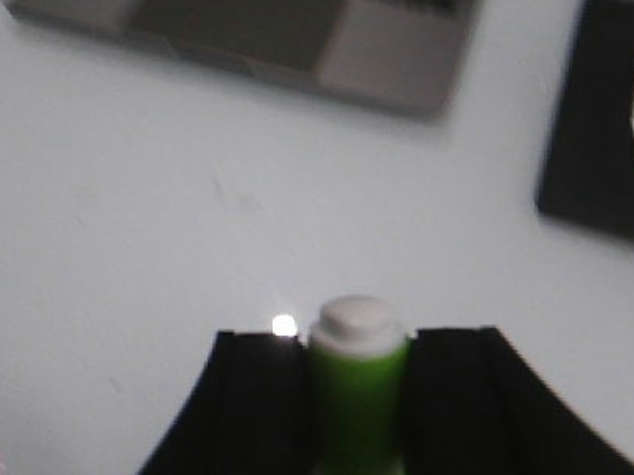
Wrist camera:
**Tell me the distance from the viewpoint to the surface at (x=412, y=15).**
Around 52.4 cm

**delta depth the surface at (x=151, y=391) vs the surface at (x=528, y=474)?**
Around 29.1 cm

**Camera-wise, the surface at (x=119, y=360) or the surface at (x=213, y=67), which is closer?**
The surface at (x=119, y=360)

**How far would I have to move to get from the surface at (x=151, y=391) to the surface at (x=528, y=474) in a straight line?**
Around 31.1 cm

